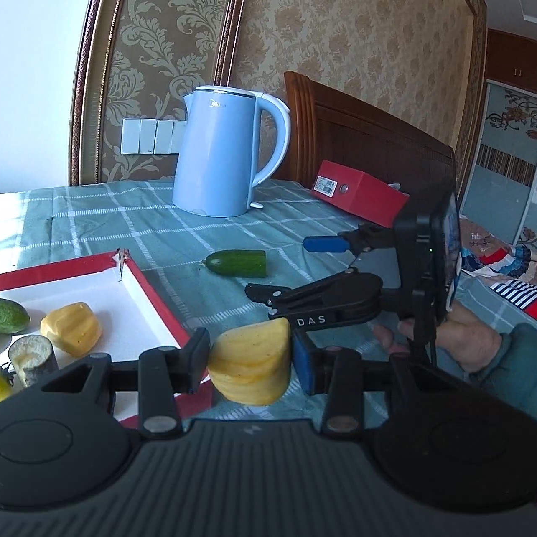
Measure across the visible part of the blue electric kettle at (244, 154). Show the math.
Physical size ≈ 18.6 cm
Opposite edges: (181, 147), (283, 159)
Size in the image = √((283 − 181)² + (159 − 147)²) = 103 px
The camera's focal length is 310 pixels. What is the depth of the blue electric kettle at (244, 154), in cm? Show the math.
Depth = focal length × physical size / size in the image = 310 × 18.6 / 103 = 56.0 cm
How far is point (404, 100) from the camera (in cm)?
136.6
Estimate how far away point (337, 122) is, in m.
1.03
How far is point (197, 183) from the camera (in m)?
0.54
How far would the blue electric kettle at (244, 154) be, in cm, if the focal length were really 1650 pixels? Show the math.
Depth = focal length × physical size / size in the image = 1650 × 18.6 / 103 = 298.0 cm
